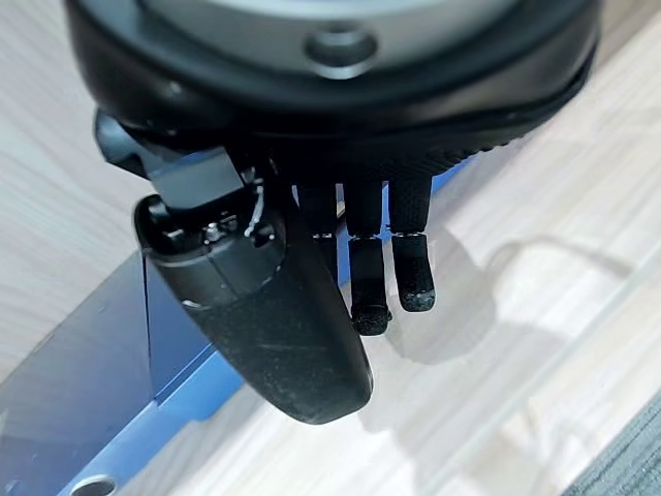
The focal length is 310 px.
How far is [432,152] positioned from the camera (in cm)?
6.4

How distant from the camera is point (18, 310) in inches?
13.10

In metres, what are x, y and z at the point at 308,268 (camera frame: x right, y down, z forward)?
(-0.004, 0.002, 0.060)

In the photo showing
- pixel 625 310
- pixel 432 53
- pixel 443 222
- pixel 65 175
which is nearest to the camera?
pixel 432 53

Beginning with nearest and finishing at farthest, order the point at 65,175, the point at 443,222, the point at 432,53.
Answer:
the point at 432,53, the point at 443,222, the point at 65,175

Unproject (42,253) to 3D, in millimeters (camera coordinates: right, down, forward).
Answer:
(-287, -4, 318)

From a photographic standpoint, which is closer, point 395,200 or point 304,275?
point 304,275

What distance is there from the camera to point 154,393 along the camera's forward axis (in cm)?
19.0

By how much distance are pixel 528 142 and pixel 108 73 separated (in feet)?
0.661

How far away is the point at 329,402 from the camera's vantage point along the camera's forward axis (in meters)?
0.076

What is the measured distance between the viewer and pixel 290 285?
5.7 cm

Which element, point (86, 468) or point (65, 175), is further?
point (65, 175)

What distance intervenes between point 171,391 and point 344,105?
7.58 inches

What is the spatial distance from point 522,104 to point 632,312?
0.352 feet

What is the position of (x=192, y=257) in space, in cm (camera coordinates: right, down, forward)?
(-2.1, 0.0, 5.0)

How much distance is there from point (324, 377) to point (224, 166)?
1.92 inches

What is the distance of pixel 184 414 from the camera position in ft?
0.626

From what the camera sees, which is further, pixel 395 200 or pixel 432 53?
pixel 395 200

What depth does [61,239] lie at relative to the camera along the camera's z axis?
1.049 feet

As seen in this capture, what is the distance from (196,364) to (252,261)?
15.7 cm

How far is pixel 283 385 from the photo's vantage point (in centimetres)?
6.9

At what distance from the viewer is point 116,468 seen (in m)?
0.193

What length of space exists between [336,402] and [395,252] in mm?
74
